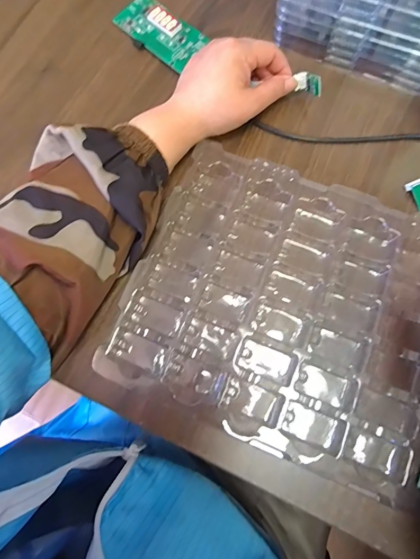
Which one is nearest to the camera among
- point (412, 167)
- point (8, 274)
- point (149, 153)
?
point (8, 274)

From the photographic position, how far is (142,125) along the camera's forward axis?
29.5 cm

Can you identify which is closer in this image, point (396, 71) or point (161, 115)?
point (161, 115)

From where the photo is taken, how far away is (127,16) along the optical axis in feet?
1.209

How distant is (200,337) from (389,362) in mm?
146

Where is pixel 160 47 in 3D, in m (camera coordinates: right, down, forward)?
(-0.049, -0.232, 0.359)

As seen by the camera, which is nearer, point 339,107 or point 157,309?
point 157,309

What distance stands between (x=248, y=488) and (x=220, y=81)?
43.4 centimetres

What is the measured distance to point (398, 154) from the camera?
33.1 cm

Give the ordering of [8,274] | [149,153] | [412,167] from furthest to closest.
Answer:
[412,167] → [149,153] → [8,274]

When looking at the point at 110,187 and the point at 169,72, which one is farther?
the point at 169,72

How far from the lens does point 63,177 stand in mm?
280

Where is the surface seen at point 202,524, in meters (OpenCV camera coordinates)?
(-0.005, 0.166, 0.269)

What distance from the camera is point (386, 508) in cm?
27.0

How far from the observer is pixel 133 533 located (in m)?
0.240

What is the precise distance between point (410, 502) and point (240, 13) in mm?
458

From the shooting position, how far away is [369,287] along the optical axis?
0.304 m

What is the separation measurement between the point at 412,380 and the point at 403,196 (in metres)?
0.155

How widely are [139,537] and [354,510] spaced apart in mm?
147

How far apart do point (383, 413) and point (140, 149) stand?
27.4 centimetres

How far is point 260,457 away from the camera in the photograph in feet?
0.905

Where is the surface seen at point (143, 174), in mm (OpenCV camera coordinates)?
(-49, -79, 273)

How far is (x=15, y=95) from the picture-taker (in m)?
0.360
